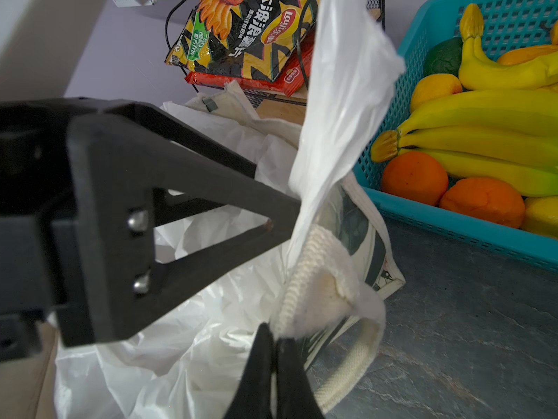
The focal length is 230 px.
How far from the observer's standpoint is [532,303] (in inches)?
9.72

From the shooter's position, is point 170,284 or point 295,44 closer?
point 170,284

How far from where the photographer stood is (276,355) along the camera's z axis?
0.252 feet

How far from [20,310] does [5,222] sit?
2.4 cm

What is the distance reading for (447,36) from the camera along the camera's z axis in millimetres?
363

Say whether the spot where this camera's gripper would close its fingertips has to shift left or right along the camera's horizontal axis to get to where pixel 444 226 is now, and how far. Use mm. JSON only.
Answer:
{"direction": "right", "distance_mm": 151}

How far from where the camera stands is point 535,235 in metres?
0.183

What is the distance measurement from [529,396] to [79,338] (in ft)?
1.124

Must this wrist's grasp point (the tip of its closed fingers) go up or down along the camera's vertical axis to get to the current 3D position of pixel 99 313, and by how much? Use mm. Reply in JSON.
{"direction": "up", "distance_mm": 19}

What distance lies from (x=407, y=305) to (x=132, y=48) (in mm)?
607

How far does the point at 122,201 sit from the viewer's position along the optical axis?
6.1 cm

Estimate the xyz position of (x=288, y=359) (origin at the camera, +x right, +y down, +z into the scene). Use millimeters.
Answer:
(3, 42, 73)

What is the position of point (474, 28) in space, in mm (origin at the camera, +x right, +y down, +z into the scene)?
(271, -236, 325)

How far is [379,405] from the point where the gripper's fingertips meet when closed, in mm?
241

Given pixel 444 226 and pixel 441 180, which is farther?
pixel 441 180

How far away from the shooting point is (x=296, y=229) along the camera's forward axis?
3.73 inches

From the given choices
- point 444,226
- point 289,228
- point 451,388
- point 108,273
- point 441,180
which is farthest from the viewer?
point 441,180

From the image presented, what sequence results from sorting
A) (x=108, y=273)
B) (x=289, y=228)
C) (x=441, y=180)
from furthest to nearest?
(x=441, y=180), (x=289, y=228), (x=108, y=273)

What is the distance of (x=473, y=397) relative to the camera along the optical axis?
23.4 centimetres

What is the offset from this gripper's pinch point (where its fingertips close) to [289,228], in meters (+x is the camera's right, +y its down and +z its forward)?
(0.009, -0.040, 0.008)

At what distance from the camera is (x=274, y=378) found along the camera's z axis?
7.2cm

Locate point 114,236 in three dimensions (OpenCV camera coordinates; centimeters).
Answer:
(-4.5, 0.7, 6.2)

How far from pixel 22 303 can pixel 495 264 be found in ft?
1.231

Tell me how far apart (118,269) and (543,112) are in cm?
33.1

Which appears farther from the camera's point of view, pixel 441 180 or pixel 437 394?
pixel 441 180

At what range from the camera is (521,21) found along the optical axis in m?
0.320

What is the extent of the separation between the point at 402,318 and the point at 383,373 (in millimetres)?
60
